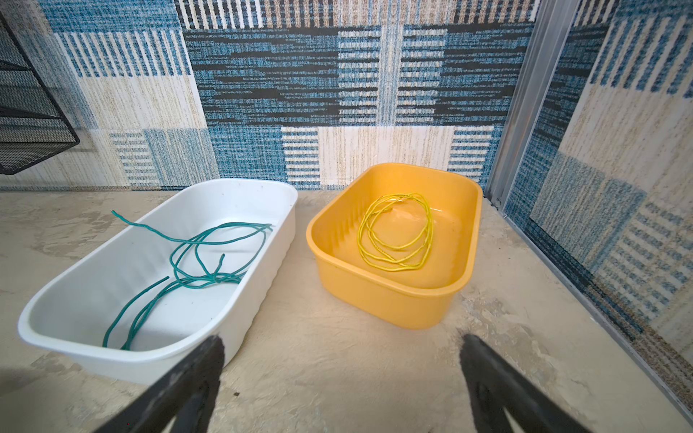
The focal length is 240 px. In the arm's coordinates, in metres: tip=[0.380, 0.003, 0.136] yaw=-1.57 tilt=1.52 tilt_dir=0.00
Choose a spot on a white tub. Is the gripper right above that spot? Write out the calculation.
White tub: pixel (66, 318)
Going straight down, the gripper lands: below the picture
Offset right in the picture ≈ -0.225 m
Offset up in the picture ≈ 0.080 m
Picture right, in the arm's axes = (cos(yaw), sin(yaw)) = (cos(-1.57), sin(-1.57)) = (0.001, -1.000)
Picture up, in the arm's axes = (-sin(yaw), cos(yaw)) = (1.000, 0.001)
Move = offset right * picture right + offset up * picture up = -0.225 * (0.001, -1.000) + 0.080 * (1.000, 0.001) = (0.080, 0.225) m
Goal = tip + move = (0.380, 0.003) + (0.080, 0.225) = (0.460, 0.228) m
Distance to move = sqrt(0.080^2 + 0.225^2) = 0.239 m
Lined up (within 0.02 m)? 0.239 >= 0.02, so no
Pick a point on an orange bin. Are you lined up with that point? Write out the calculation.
Orange bin: pixel (408, 298)
Going straight down, the gripper lands: below the picture
Offset right in the picture ≈ 0.055 m
Offset up in the picture ≈ 0.085 m
Picture right, in the arm's axes = (cos(yaw), sin(yaw)) = (cos(-1.57), sin(-1.57)) = (0.001, -1.000)
Picture up, in the arm's axes = (-sin(yaw), cos(yaw)) = (1.000, 0.001)
Move = offset right * picture right + offset up * picture up = 0.055 * (0.001, -1.000) + 0.085 * (1.000, 0.001) = (0.085, -0.055) m
Goal = tip + move = (0.380, 0.003) + (0.085, -0.055) = (0.465, -0.052) m
Distance to move = sqrt(0.085^2 + (-0.055)^2) = 0.101 m
Lined up (within 0.02 m)? 0.101 >= 0.02, so no
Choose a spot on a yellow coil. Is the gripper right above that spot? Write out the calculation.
Yellow coil: pixel (391, 199)
Going straight down, the gripper lands: below the picture
Offset right in the picture ≈ 0.084 m
Offset up in the picture ≈ 0.303 m
Picture right, in the arm's axes = (cos(yaw), sin(yaw)) = (cos(-1.57), sin(-1.57)) = (0.001, -1.000)
Picture up, in the arm's axes = (-sin(yaw), cos(yaw)) = (1.000, 0.001)
Move = offset right * picture right + offset up * picture up = 0.084 * (0.001, -1.000) + 0.303 * (1.000, 0.001) = (0.303, -0.084) m
Goal = tip + move = (0.380, 0.003) + (0.303, -0.084) = (0.683, -0.081) m
Distance to move = sqrt(0.303^2 + (-0.084)^2) = 0.314 m
Lined up (within 0.02 m)? 0.314 >= 0.02, so no
